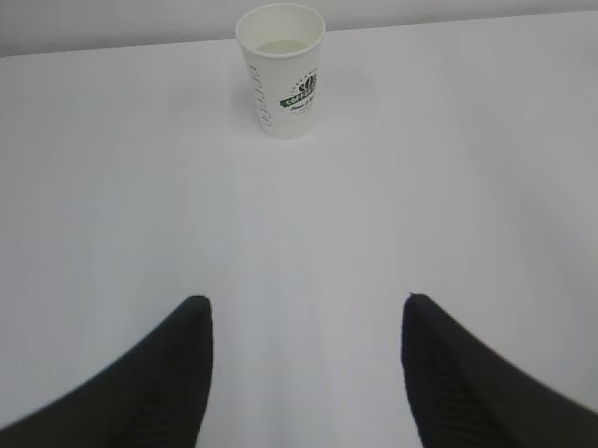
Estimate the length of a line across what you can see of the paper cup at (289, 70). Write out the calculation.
Real span ≈ 7.0 cm
Opposite edges: (248, 70), (319, 70)
Span in the image = 319 - 248 = 71 px
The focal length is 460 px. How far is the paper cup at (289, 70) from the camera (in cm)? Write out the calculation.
Depth = focal length · real span / span in the image = 460 · 7.0 / 71 = 45.4 cm
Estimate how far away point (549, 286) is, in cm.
39.4
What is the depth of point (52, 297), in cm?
40.1
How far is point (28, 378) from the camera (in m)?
0.357
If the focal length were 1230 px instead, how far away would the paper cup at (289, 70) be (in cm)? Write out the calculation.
Depth = focal length · real span / span in the image = 1230 · 7.0 / 71 = 121.3 cm
